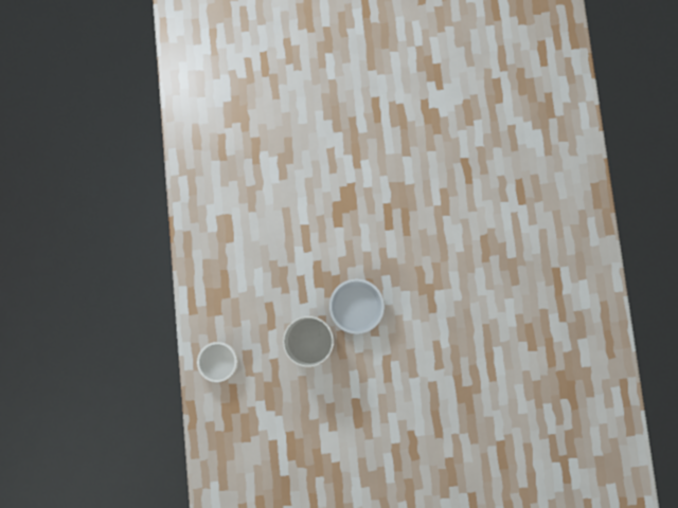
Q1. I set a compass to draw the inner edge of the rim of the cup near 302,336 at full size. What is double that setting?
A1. About 0.051 metres.

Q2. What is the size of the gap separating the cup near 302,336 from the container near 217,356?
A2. About 0.057 metres.

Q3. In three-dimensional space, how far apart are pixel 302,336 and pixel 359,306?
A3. About 0.073 metres.

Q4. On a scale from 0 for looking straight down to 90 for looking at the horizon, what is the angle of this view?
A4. About 7 deg.

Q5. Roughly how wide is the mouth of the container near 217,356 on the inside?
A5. About 0.040 metres.

